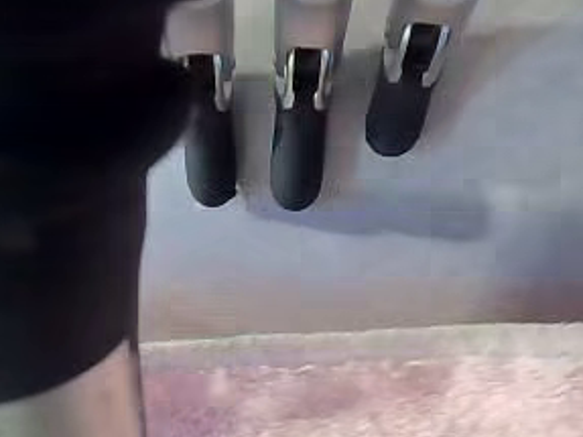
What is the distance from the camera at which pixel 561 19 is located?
0.463ft

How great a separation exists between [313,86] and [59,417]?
9.5cm

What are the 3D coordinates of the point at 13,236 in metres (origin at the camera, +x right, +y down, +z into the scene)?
(-0.024, 0.002, 0.051)

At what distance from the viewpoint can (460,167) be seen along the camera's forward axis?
0.159 m

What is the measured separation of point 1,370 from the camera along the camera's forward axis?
5.7cm

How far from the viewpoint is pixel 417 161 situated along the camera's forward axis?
15.9 centimetres

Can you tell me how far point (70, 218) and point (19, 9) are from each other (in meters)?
0.019

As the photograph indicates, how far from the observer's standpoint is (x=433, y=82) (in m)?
0.139

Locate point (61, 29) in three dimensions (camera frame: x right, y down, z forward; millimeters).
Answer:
(-17, -14, 45)

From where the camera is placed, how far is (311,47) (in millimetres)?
134

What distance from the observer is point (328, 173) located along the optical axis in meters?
0.162

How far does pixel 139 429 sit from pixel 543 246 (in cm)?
12.3

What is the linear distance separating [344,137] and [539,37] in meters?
0.046

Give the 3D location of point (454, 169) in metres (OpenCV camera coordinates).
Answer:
(0.040, -0.012, 0.160)

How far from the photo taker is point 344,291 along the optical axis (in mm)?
170

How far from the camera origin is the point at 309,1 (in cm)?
12.4
